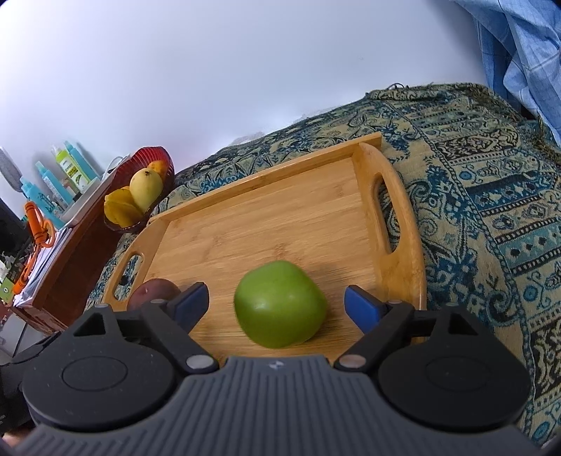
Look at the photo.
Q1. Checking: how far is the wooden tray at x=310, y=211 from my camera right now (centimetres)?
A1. Close to 26.6 centimetres.

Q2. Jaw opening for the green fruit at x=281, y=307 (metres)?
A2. I'd say 0.050 metres.

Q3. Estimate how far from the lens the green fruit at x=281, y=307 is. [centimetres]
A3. Roughly 13.2 centimetres.

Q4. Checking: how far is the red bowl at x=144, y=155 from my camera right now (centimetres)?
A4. The depth is 57.6 centimetres.

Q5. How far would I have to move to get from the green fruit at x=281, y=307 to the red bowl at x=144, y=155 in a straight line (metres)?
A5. About 0.594 metres, straight-line.

